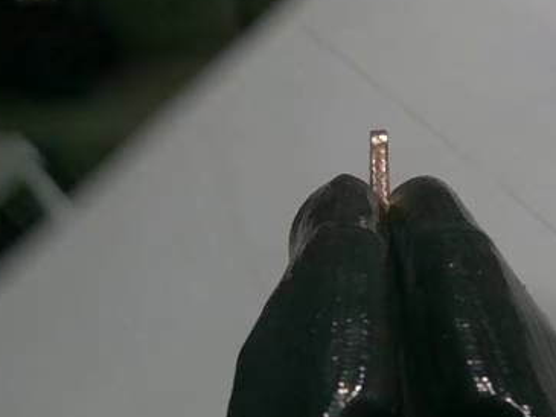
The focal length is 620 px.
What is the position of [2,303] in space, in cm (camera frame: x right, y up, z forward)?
(-12.4, -4.3, 29.9)

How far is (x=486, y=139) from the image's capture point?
0.912 feet

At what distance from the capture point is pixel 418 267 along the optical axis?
70mm

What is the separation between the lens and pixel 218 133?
374 mm

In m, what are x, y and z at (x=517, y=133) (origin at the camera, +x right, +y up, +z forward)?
(0.110, 0.034, 0.274)

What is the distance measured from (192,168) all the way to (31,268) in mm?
94

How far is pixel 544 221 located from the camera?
0.223 metres

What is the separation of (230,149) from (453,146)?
12.8 cm

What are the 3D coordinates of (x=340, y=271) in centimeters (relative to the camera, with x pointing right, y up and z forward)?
(0.7, -0.7, 6.7)

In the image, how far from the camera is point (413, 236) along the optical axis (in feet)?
0.245

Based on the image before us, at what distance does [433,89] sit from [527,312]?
290 millimetres

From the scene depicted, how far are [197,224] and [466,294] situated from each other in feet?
0.790

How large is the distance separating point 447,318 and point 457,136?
0.241 meters

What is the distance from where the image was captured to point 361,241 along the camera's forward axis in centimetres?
7.2

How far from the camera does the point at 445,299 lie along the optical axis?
64 mm

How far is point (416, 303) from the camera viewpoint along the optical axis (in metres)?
0.066

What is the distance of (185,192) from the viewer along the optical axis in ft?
1.070
